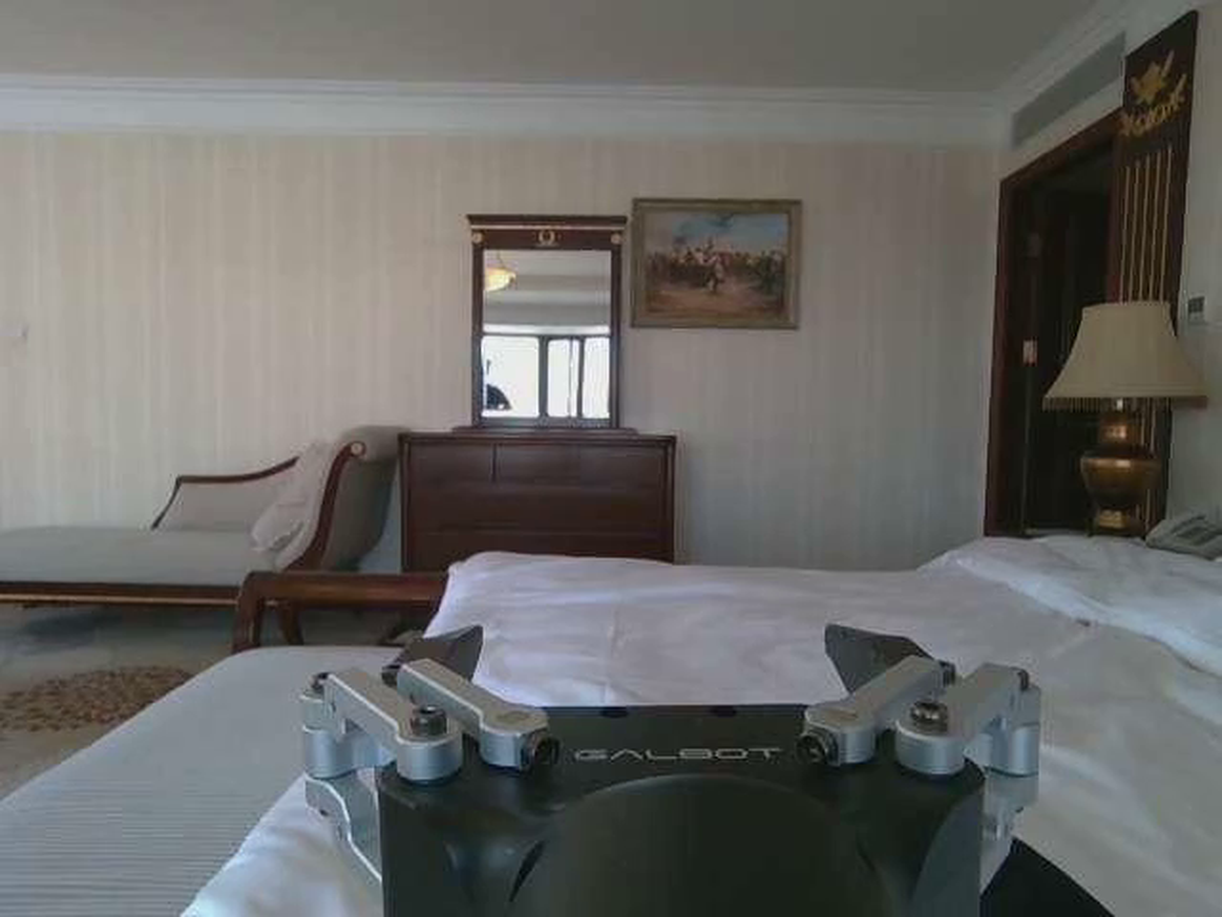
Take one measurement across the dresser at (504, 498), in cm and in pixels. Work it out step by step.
Real size ≈ 113.1 cm
Edges: (402, 501), (673, 495)
Apparent size = √((673 - 402)² + (501 - 495)²) = 271 px
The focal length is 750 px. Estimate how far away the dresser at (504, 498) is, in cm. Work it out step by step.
Depth = focal length · real size / apparent size = 750 · 113.1 / 271 = 313.0 cm
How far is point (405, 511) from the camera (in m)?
3.14
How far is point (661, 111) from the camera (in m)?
3.52
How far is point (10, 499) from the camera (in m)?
3.59
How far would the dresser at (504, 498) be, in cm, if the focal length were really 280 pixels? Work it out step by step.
Depth = focal length · real size / apparent size = 280 · 113.1 / 271 = 116.9 cm
